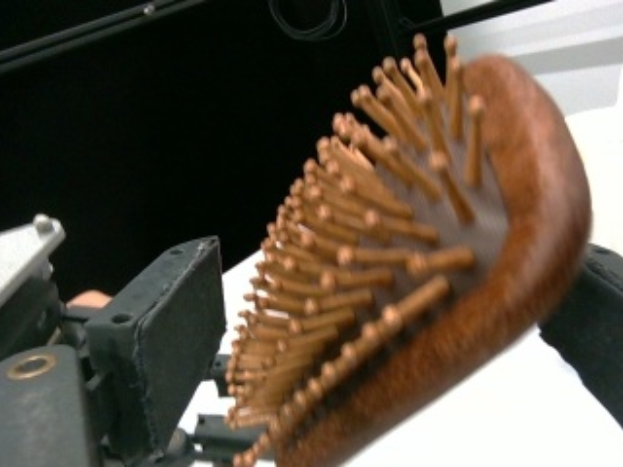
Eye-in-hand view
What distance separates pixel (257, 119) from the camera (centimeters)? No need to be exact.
140 centimeters.
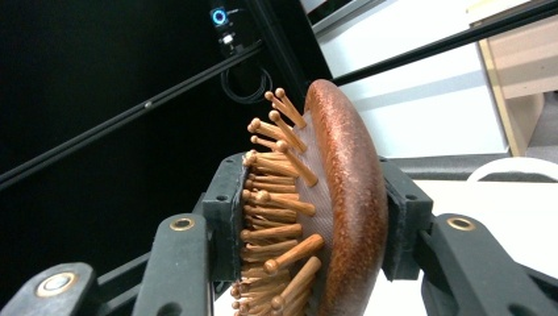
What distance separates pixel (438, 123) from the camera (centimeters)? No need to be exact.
140 centimeters.
